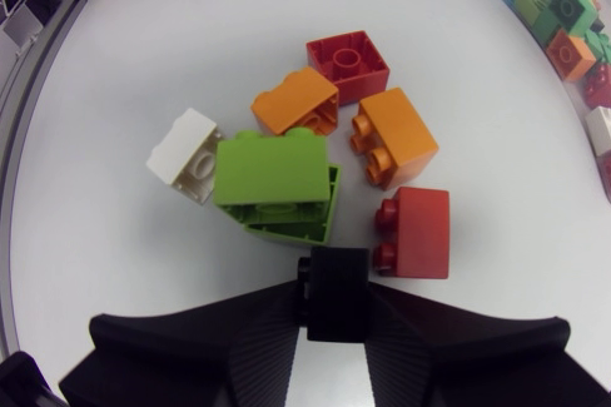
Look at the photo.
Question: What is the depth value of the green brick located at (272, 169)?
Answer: 7.4 cm

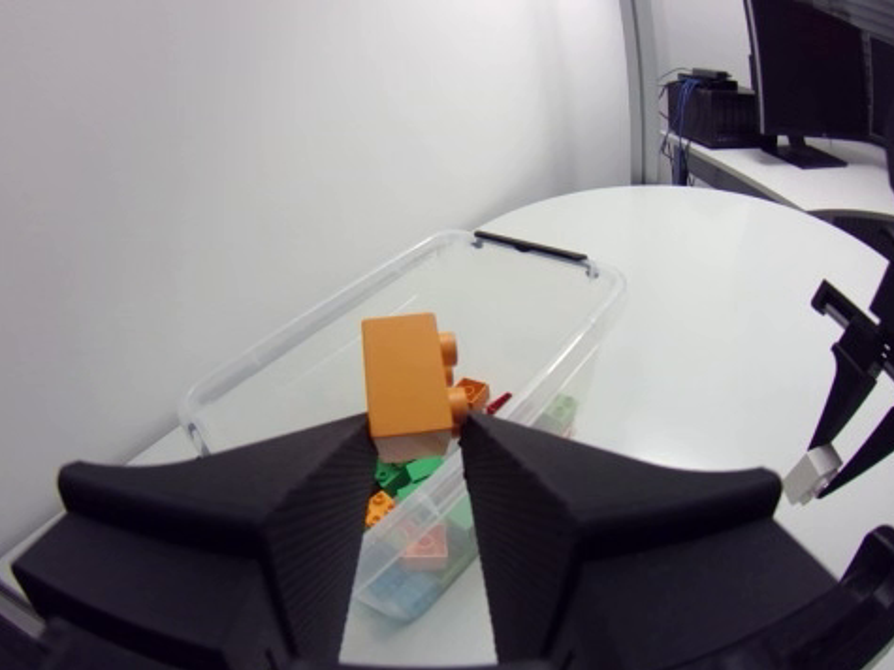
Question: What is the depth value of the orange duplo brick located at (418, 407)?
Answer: 9.3 cm

